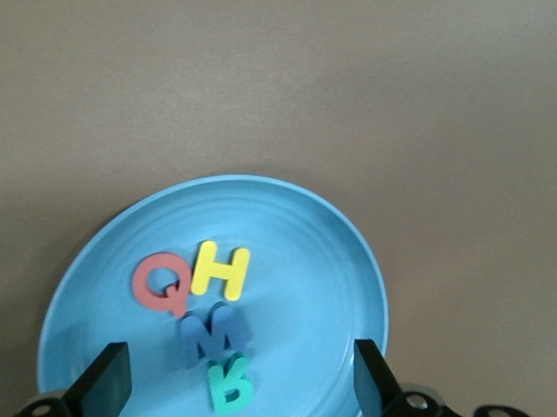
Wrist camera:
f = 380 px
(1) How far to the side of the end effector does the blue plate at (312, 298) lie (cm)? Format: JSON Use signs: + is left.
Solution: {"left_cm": -4.0}
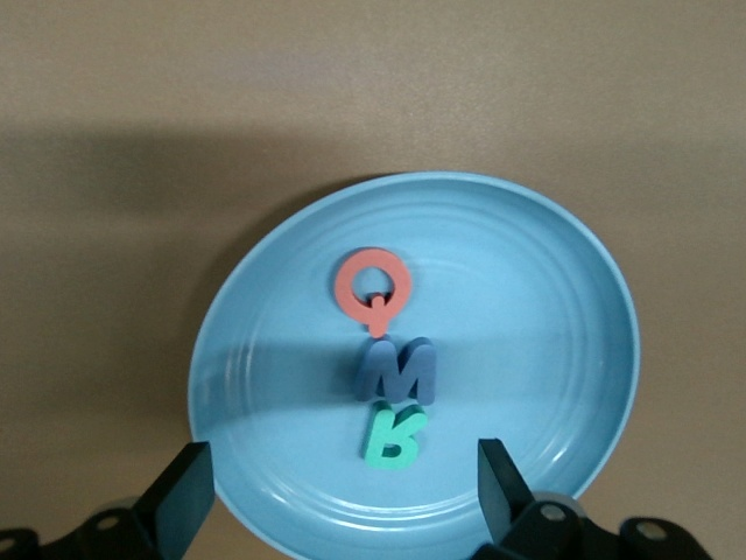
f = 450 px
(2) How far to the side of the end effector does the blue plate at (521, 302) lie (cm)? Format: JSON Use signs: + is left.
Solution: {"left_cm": -7.9}
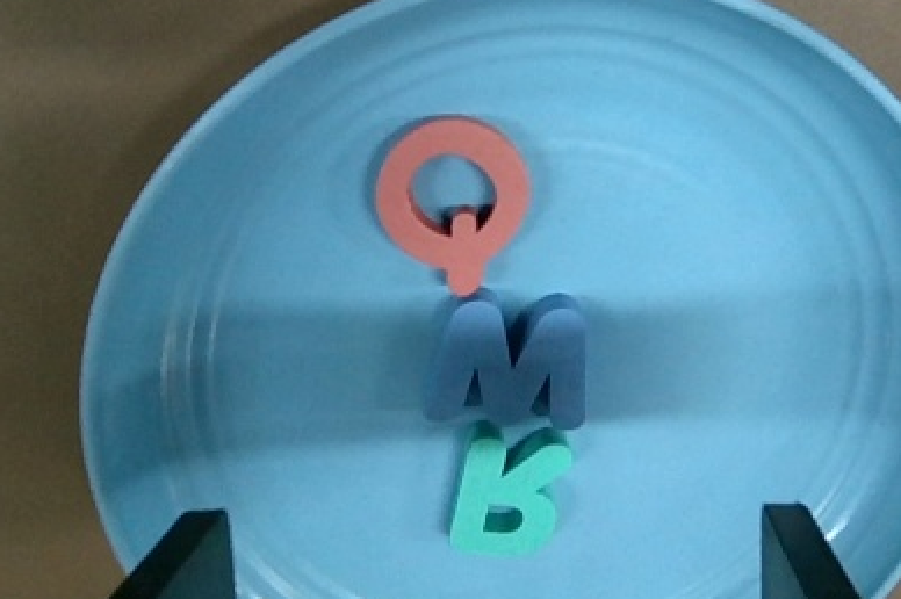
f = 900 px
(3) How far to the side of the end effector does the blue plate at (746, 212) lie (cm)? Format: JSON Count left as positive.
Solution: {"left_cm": -5.5}
